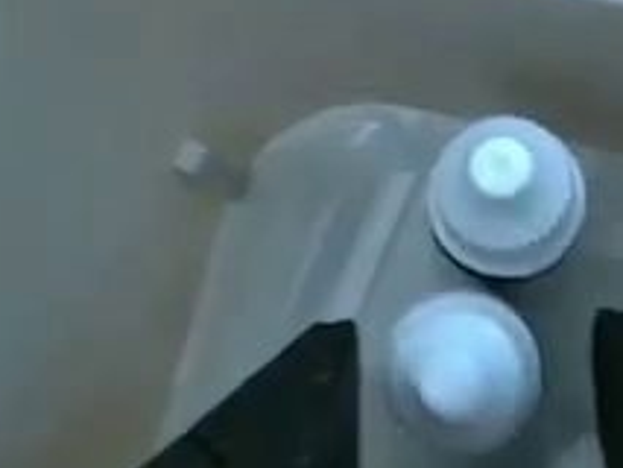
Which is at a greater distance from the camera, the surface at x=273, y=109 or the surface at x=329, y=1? the surface at x=273, y=109
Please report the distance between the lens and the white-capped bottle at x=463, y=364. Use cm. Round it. 11 centimeters
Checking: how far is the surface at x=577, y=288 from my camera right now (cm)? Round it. 13 centimeters
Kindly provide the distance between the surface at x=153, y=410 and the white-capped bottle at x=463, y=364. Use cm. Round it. 5 centimeters
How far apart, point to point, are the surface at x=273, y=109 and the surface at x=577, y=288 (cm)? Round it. 5 centimeters
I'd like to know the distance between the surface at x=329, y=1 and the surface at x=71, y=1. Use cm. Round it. 3 centimeters
